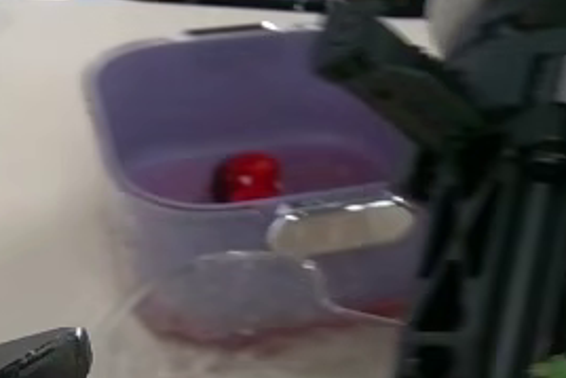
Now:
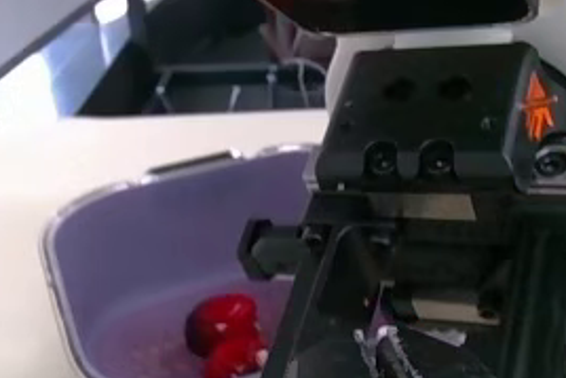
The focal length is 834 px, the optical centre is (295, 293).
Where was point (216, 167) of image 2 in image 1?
[249, 36]
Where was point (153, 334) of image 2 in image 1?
[177, 183]
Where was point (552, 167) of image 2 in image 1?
moved
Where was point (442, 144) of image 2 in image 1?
moved
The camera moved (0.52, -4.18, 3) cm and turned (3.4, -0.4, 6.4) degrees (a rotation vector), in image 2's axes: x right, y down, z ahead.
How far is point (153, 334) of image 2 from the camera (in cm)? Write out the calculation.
Match in image 1: (177, 183)
Lens distortion: small
Corrected for the turn = (177, 183) rotated by (-3.4, 0.4, -6.4) degrees = (175, 246)
Shift in y = 246 - 334 = -88 px
Pixels from centre = 246 - 293 = -47 px
Depth = (focal length · move down - pixels from centre · move ahead) / shift = (834 · (-4.18) - (-47) · 3) / (-88) = (-3486.12 - (-141)) / (-88) = -3345.12 / (-88) = 38.0 cm
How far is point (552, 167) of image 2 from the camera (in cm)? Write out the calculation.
Match in image 1: it moved, so can't triangulate
Depth ≈ 13.5 cm
